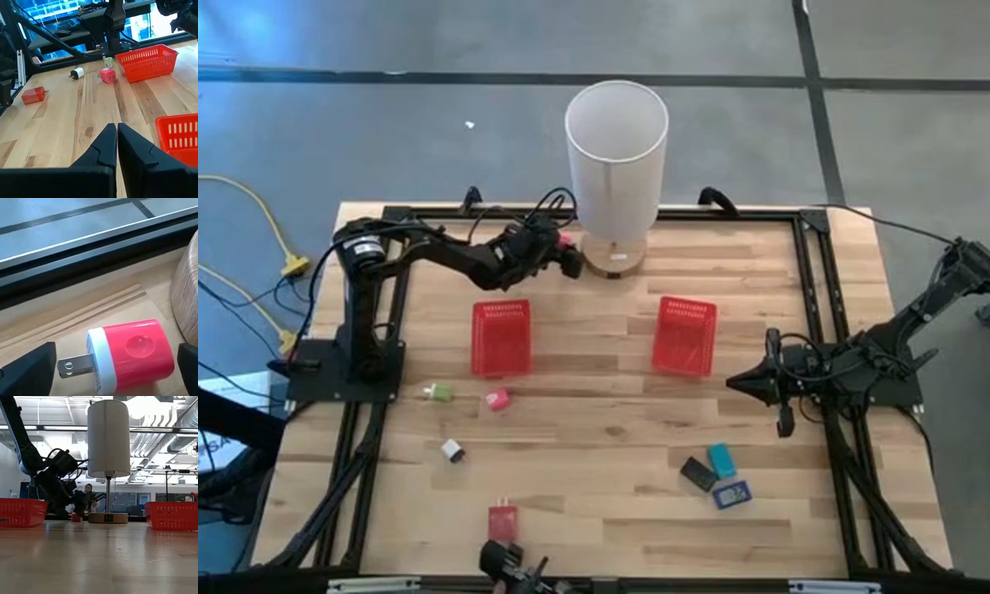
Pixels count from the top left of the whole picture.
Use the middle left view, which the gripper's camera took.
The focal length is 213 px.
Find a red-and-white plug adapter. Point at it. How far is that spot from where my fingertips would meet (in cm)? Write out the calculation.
Where the fingertips would meet: pixel (116, 354), depth ≈ 11.0 cm
Red-and-white plug adapter: pixel (129, 358), depth ≈ 8.9 cm
Forward = object depth − fingertip depth = 8.9 − 11.0 = -2.1 cm
Right of the fingertips ≈ 0.4 cm
Down from the fingertips ≈ -0.2 cm
Total distance = √(forward² + right² + down²) = √((-2.1)² + 0.4² + (-0.2)²) = 2.1 cm
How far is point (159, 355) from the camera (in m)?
0.092
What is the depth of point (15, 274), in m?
0.128
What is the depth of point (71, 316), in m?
0.132
